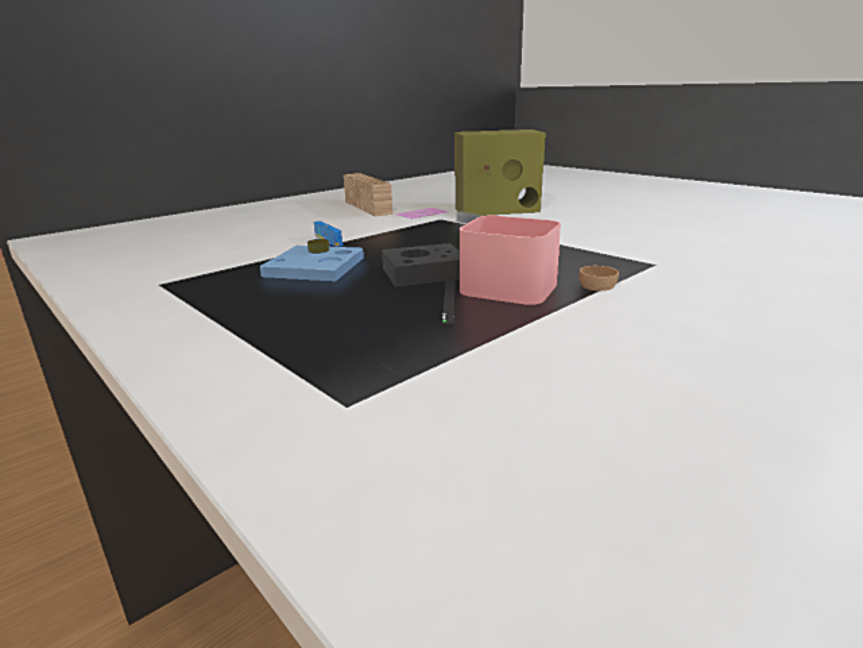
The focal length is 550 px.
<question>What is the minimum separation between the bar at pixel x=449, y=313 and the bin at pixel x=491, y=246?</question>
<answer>Around 0.6 cm.</answer>
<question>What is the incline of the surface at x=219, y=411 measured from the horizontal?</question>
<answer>Around 0 deg.</answer>
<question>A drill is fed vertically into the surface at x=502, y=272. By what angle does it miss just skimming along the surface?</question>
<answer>Around 0 deg.</answer>
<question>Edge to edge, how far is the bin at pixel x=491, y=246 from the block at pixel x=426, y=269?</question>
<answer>Around 0.6 cm.</answer>
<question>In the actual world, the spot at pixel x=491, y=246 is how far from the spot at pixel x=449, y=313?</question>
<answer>Around 8.6 cm.</answer>
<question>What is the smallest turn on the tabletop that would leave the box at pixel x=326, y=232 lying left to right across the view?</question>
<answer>Around 57 deg.</answer>
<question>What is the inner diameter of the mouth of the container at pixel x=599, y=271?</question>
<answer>Around 4.0 cm.</answer>
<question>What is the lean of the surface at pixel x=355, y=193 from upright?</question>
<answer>Around 0 deg.</answer>
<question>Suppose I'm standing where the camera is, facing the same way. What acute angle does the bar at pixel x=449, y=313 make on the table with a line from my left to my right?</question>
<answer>Around 87 deg.</answer>
